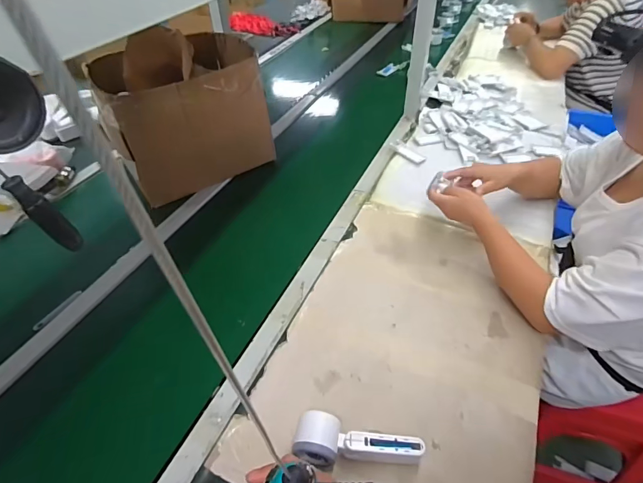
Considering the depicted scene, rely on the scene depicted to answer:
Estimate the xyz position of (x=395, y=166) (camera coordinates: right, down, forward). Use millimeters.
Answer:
(190, -195, 1003)

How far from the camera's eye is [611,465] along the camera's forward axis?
44.02 inches

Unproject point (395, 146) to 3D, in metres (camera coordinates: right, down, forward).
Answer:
(0.205, -0.263, 1.070)

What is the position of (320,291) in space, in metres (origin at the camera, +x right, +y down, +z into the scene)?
(-0.003, 0.095, 0.729)

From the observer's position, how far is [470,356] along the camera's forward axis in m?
0.634

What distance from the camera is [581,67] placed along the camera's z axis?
1.419 m

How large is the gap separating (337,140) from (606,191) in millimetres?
672

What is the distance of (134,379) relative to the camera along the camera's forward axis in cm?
75.7

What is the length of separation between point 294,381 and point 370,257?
0.303m

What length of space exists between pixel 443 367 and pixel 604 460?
917 millimetres

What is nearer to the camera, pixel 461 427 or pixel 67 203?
pixel 461 427

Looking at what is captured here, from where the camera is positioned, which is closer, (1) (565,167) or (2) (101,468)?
(2) (101,468)

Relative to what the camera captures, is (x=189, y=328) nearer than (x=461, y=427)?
No

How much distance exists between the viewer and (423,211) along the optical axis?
2.899 feet

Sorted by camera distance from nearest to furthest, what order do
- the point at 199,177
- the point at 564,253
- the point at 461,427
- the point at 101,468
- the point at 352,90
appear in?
the point at 461,427 < the point at 101,468 < the point at 564,253 < the point at 199,177 < the point at 352,90

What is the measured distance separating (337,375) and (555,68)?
4.551 feet

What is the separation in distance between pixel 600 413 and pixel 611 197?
0.573 metres

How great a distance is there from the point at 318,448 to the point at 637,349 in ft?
1.823

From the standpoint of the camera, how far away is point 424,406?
1.898ft

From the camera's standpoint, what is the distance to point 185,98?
0.797m

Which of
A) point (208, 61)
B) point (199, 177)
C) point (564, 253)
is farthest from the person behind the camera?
point (208, 61)

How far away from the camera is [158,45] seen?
2.844ft

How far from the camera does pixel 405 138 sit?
43.30 inches
